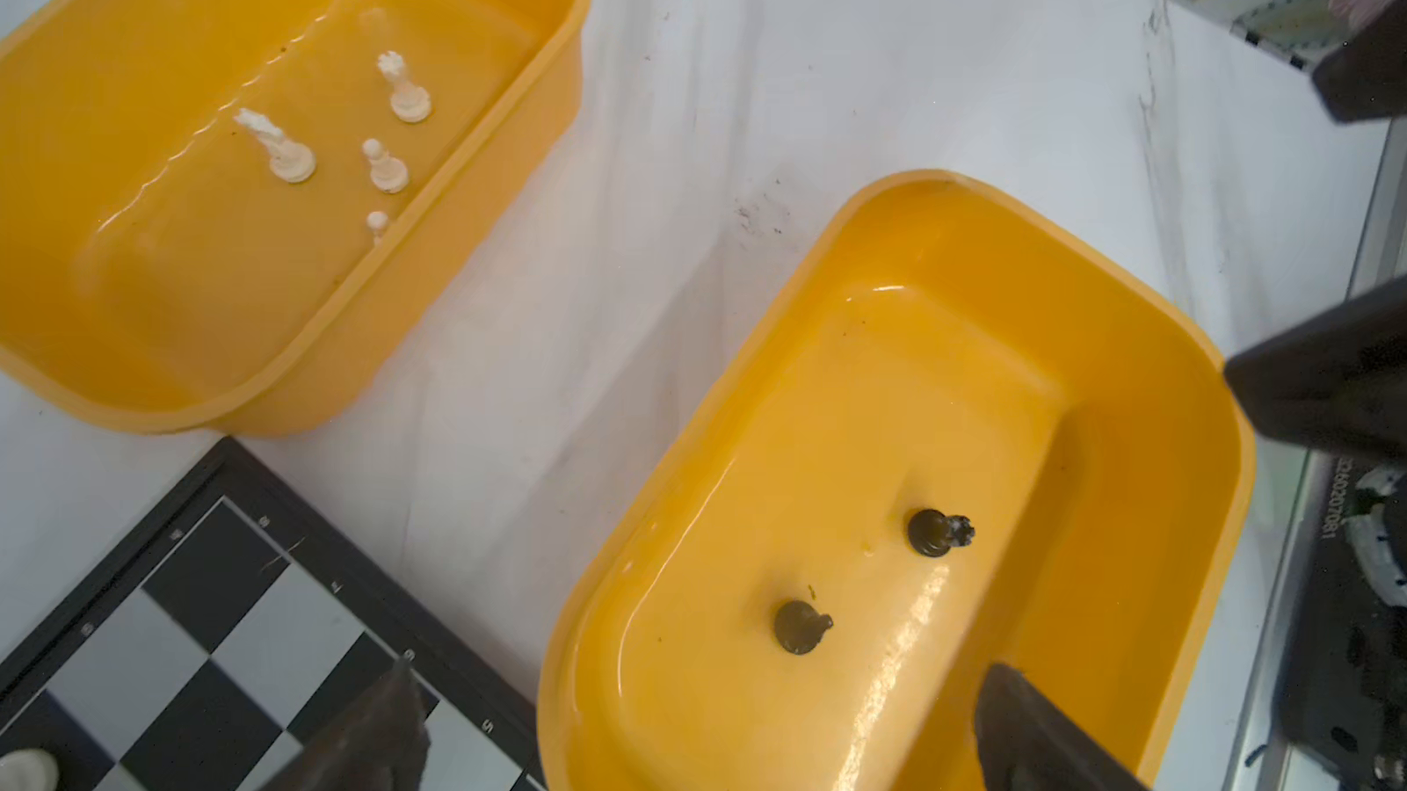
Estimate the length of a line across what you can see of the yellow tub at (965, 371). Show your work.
Actual size ≈ 16.4 cm
Edge pixels: (672, 447), (1153, 776)
Size in pixels = √((1153 − 672)² + (776 − 447)²) = 583 px
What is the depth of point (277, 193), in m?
0.27
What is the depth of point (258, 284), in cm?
25.7
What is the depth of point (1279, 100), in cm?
33.6
